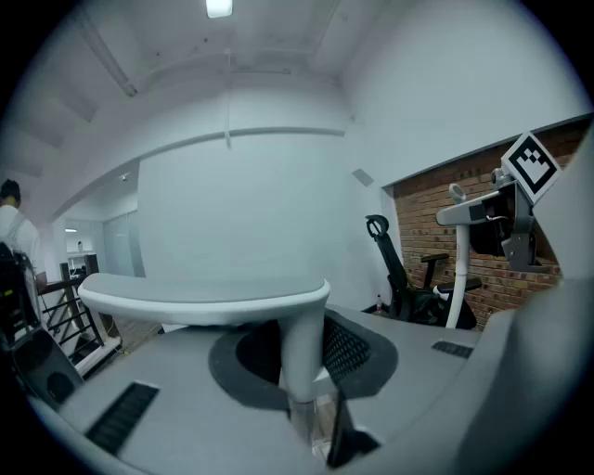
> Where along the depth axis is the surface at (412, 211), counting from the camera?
44in
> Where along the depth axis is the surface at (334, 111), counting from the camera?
51in
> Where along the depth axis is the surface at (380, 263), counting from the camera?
57in
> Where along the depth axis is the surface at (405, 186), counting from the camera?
45in
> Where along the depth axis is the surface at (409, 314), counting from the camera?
27in
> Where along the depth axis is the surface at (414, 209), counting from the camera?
43in
